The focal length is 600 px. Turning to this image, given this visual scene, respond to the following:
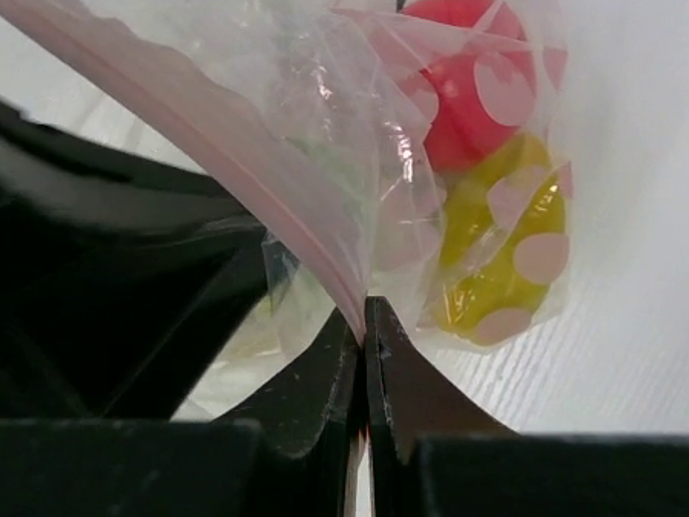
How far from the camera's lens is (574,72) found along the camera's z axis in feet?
0.95

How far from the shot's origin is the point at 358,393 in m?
0.09

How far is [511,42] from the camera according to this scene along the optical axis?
28.6 centimetres

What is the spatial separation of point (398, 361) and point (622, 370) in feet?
0.80

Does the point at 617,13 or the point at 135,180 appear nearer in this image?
the point at 135,180

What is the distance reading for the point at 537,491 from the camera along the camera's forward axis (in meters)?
0.03

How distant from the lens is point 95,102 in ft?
1.03

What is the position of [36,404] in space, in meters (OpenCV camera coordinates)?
(-0.054, 0.025, 0.109)

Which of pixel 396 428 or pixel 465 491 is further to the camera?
pixel 396 428

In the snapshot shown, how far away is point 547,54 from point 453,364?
164 mm

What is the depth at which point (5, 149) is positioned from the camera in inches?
4.29

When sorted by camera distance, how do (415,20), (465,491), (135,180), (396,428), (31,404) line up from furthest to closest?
(415,20) → (135,180) → (31,404) → (396,428) → (465,491)

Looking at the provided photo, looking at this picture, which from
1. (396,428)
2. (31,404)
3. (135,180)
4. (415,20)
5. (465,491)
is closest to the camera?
(465,491)

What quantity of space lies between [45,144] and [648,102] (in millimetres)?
278

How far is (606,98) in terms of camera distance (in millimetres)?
291

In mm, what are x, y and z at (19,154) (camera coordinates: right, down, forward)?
(-59, -19, 112)

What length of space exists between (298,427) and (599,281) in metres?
0.26

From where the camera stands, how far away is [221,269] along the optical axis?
14.9cm

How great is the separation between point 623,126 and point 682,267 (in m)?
0.08

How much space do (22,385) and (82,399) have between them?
2.0cm

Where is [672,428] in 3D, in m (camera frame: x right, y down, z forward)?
(0.170, 0.088, 0.304)

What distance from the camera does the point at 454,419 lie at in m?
0.08

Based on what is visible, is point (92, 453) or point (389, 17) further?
point (389, 17)
